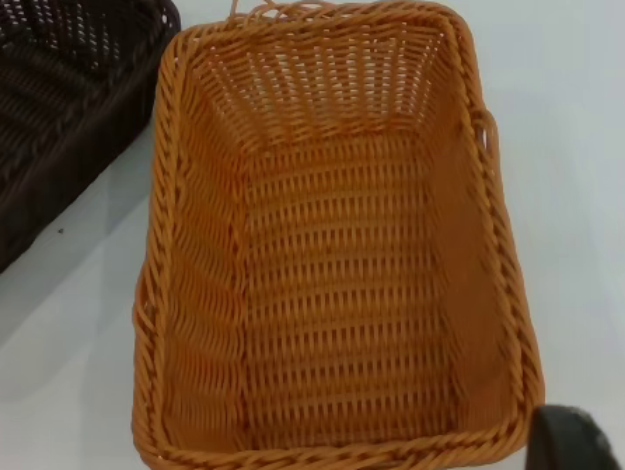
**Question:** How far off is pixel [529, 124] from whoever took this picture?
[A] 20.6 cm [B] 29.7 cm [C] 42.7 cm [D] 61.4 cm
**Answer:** D

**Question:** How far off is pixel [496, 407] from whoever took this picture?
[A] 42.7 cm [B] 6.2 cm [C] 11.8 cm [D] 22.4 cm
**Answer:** A

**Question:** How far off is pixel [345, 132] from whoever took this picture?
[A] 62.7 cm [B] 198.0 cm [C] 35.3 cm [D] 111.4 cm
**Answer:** A

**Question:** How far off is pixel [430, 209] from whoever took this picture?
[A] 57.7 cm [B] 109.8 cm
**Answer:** A

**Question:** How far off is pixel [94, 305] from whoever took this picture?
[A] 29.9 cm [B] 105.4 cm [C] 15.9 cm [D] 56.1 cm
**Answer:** D

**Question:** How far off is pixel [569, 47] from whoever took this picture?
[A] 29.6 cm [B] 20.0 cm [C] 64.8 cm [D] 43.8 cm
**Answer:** C

